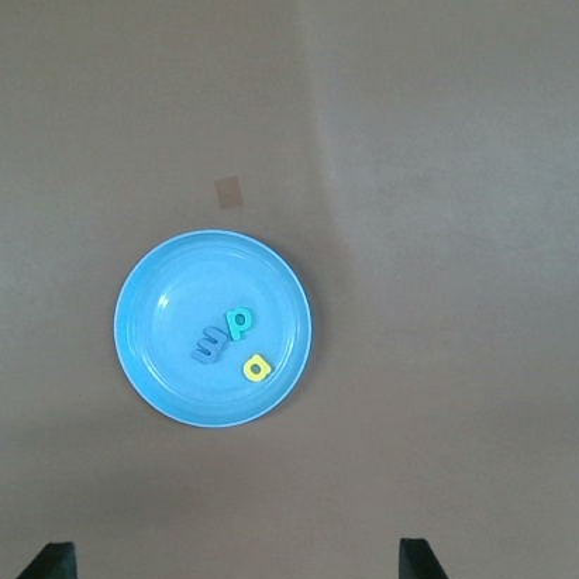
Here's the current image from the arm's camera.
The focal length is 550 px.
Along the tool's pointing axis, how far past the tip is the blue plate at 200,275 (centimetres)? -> Moving straight along its axis, the tool tip reaches the level of the blue plate at 200,275 after 40.3 cm.
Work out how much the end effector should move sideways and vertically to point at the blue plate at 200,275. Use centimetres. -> The in-plane displacement between the gripper axis and the blue plate at 200,275 amounts to 6.6 cm to the left and 9.7 cm up.
